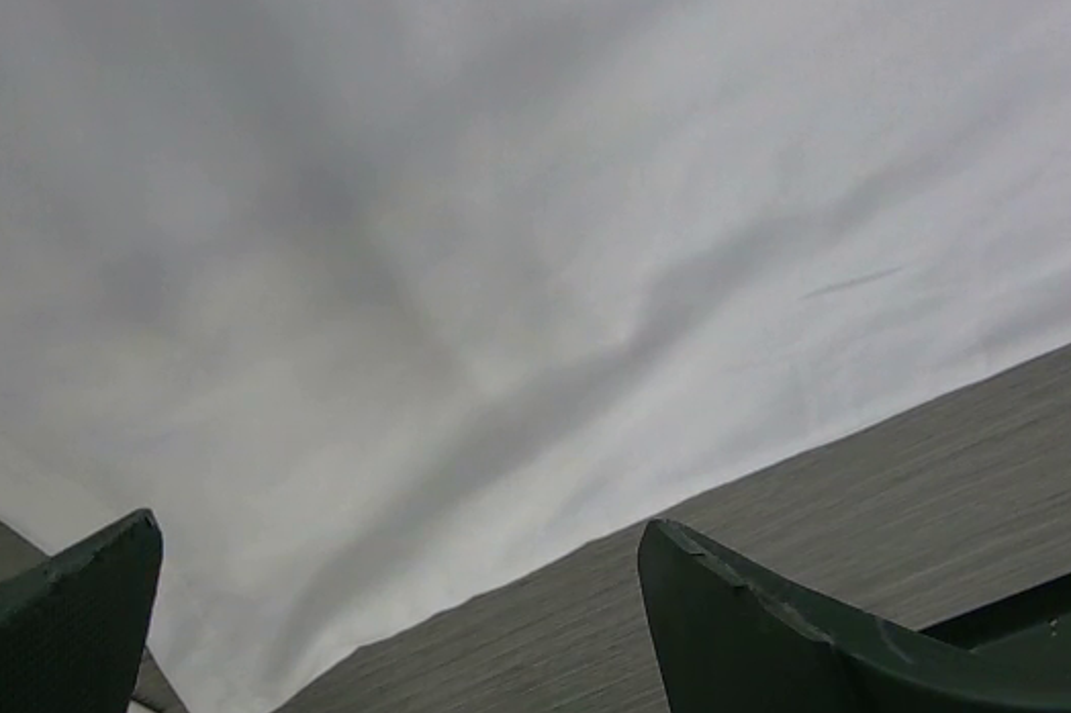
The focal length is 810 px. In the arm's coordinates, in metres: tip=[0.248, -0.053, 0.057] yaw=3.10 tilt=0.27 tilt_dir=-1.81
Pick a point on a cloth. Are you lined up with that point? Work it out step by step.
Cloth: at (397, 260)
Spot straight below the gripper: (397, 394)
Error right in the image: about 0.000 m
Error up in the image: about 0.033 m
Image right, in the arm's axes = (cos(yaw), sin(yaw)) = (cos(3.10), sin(3.10)) = (-0.999, 0.042)
Image up, in the arm's axes = (-sin(yaw), cos(yaw)) = (-0.042, -0.999)
Move = error right * image right + error up * image up = 0.000 * (-0.999, 0.042) + 0.033 * (-0.042, -0.999) = (-0.001, -0.033) m
New position = tip + move = (0.248, -0.053) + (-0.001, -0.033) = (0.247, -0.086) m
Distance to move = sqrt((-0.001)^2 + (-0.033)^2) = 0.033 m
Lined up (within 0.02 m)? 0.033 >= 0.02, so no
